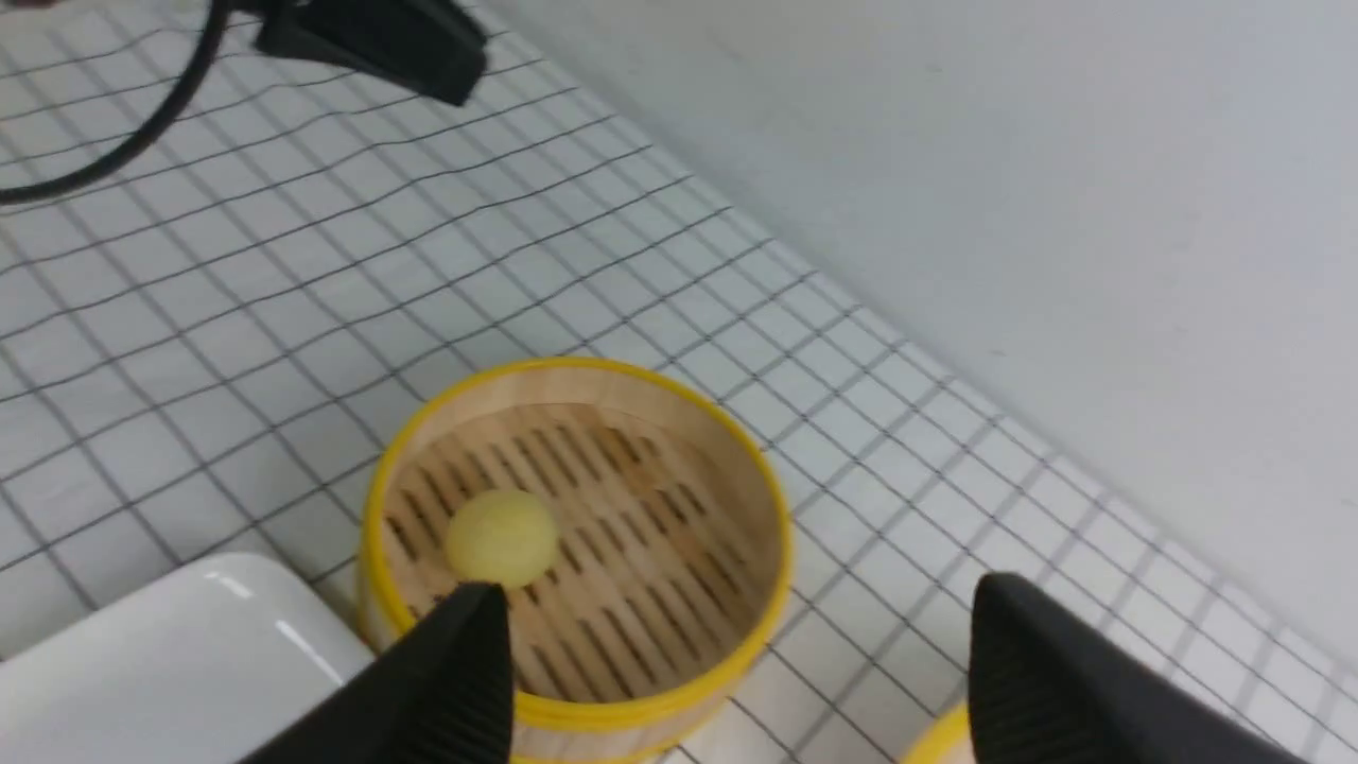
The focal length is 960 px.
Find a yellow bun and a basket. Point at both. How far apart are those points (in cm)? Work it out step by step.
Yellow bun: pixel (502, 528), depth ≈ 48.6 cm
Basket: pixel (643, 619), depth ≈ 51.2 cm
Offset in the image plane ≈ 8.7 cm
Depth offset = 51.2 - 48.6 = 2.6 cm
Total distance = √(offset in the image plane² + depth offset²) = √(8.7² + 2.6²) = 9.1 cm
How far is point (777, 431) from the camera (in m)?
0.672
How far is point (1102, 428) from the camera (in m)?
0.706
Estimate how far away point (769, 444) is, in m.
0.662
